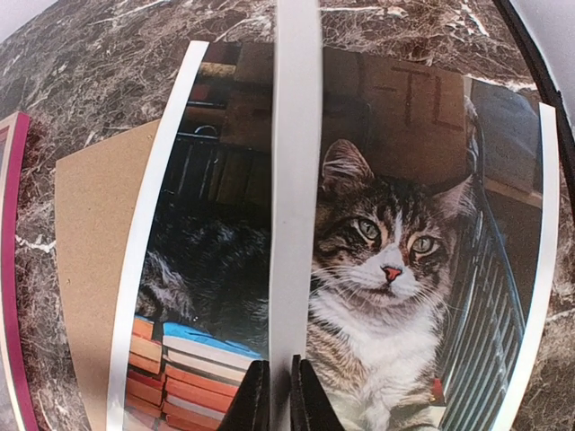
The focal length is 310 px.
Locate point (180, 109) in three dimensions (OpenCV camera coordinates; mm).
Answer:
(-74, -80, 213)

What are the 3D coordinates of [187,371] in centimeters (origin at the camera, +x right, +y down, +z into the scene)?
(-6.3, 10.5, 18.5)

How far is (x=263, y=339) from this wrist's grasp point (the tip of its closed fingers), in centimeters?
9.0

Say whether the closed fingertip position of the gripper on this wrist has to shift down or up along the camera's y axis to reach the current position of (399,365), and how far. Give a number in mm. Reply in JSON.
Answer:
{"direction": "down", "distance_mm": 38}

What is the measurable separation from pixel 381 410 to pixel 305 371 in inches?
4.79

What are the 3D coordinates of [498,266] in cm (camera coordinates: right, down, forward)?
(13.7, 3.1, 15.8)

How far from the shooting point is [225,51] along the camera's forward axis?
8.41 inches

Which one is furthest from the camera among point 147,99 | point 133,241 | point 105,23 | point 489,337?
point 105,23

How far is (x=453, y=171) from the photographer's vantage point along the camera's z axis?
0.563 feet

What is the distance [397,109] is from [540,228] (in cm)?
12.9

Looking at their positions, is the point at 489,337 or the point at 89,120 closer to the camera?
the point at 489,337

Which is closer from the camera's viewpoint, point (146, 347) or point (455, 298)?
point (455, 298)

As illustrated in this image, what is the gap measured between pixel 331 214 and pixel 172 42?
0.203 meters

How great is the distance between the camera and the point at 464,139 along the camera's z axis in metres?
0.173

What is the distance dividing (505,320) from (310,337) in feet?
0.418

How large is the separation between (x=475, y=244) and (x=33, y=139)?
41.0 cm

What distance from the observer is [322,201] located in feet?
0.606

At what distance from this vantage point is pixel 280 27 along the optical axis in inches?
8.40

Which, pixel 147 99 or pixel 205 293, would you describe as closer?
pixel 205 293

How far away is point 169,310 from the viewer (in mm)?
193

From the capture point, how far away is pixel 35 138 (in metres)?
0.252

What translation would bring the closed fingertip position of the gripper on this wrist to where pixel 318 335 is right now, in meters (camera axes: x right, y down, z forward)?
(0.023, 0.019, 0.080)

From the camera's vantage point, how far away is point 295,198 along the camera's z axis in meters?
0.188

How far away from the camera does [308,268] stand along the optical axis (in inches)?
7.12

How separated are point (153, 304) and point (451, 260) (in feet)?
0.646

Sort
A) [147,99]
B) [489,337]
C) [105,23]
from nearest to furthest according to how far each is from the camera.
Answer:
[489,337] → [147,99] → [105,23]

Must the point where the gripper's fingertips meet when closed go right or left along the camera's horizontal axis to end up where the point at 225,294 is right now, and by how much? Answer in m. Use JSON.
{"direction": "left", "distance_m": 0.035}
